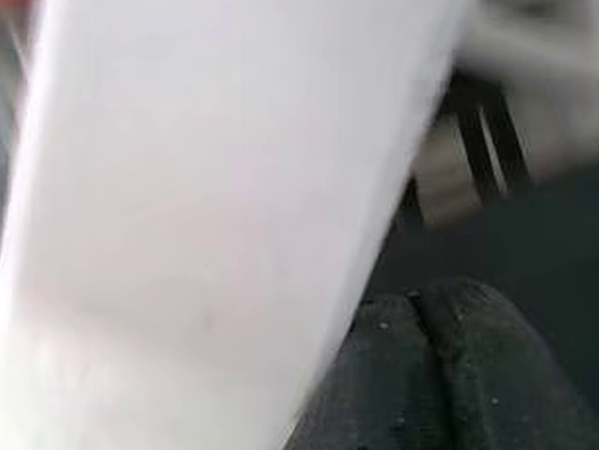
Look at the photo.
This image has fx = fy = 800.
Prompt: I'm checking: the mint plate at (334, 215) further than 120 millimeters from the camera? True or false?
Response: Can't see any mint plate

Prompt: Locate the white leg with one point.
Response: (262, 120)

